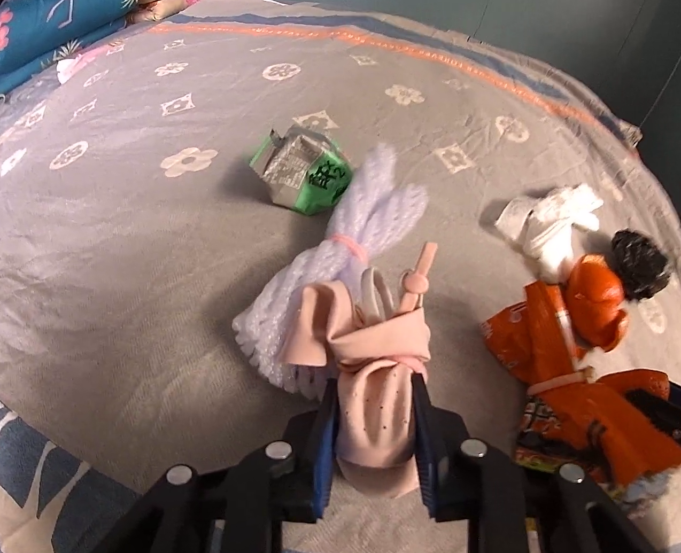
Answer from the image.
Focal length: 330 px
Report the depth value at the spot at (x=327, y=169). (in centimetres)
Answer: 20.6 centimeters
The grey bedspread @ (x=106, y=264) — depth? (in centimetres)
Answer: 16.8 centimeters
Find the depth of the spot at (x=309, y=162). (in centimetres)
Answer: 20.2 centimeters
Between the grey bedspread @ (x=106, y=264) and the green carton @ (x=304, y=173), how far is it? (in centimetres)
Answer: 13.9 centimeters
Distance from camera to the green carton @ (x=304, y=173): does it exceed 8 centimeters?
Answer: Yes
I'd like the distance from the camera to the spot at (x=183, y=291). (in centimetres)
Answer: 16.5 centimeters
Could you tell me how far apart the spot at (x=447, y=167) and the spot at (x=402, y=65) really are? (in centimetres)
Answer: 25.1 centimeters
